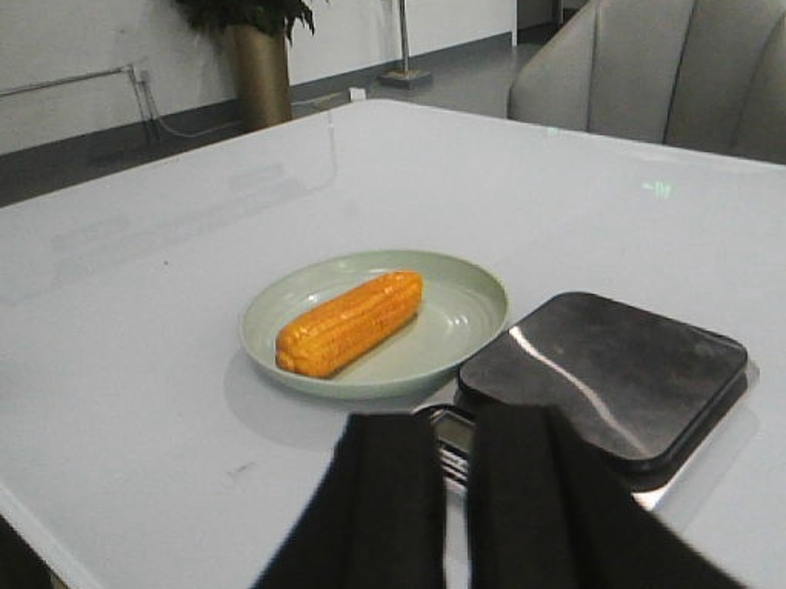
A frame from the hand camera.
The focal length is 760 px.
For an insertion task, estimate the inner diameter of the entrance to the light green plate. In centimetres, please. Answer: 19 centimeters
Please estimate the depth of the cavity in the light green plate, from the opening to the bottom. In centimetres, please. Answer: 2 centimeters
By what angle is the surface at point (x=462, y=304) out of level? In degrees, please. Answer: 10 deg
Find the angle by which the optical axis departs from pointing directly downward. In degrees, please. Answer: 62 deg
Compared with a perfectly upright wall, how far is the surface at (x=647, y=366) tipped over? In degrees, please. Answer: 90 deg
